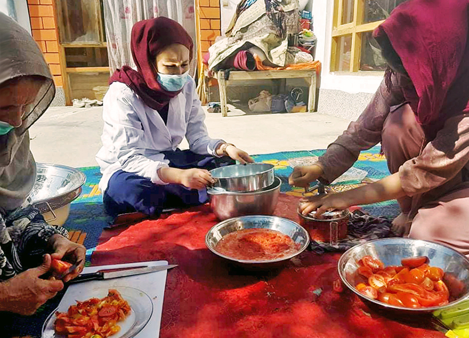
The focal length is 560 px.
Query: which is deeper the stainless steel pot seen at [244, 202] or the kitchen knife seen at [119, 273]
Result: stainless steel pot
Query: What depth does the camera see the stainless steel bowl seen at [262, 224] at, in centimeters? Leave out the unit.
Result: 167.4
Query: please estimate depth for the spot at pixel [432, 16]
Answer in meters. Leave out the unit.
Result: 1.400
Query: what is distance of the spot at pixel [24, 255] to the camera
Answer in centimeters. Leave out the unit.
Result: 140.8
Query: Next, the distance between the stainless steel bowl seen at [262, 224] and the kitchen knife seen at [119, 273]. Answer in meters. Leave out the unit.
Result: 0.453
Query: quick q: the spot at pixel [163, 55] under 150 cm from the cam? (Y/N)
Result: N
